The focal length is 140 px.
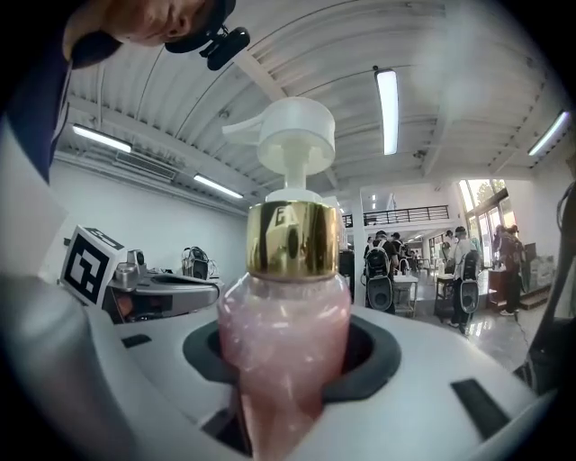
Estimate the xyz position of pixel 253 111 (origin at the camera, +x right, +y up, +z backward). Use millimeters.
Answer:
(-488, 1640, -1421)

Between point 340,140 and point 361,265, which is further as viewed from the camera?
point 361,265

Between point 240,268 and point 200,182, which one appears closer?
point 200,182

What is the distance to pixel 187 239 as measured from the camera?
10.799 feet

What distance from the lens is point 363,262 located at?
257.5cm

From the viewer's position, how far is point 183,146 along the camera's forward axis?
1794 millimetres

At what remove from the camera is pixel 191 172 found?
8.291ft

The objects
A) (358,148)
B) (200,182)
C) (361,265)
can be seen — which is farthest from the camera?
(200,182)

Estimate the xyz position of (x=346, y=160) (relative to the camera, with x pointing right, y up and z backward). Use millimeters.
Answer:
(1049, 1372, -2263)

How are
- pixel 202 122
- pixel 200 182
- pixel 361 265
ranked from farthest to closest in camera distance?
pixel 200 182 > pixel 361 265 > pixel 202 122

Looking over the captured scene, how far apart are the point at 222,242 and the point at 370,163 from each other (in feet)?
15.15

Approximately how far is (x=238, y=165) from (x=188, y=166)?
1.21 meters

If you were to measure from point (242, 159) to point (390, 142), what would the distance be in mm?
2555

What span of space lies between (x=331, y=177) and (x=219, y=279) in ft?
13.81

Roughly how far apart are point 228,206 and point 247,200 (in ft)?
2.10

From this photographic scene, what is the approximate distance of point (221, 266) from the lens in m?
4.16

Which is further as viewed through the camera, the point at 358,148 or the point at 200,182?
the point at 200,182

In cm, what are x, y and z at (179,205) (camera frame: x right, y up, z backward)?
(-305.4, 78.4, -312.8)

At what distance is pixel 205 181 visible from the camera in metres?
2.48

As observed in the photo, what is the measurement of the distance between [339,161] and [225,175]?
7.654 feet

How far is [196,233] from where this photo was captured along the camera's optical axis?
3529 millimetres

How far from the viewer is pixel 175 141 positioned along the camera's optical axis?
1672mm

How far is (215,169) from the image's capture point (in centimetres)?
240.5
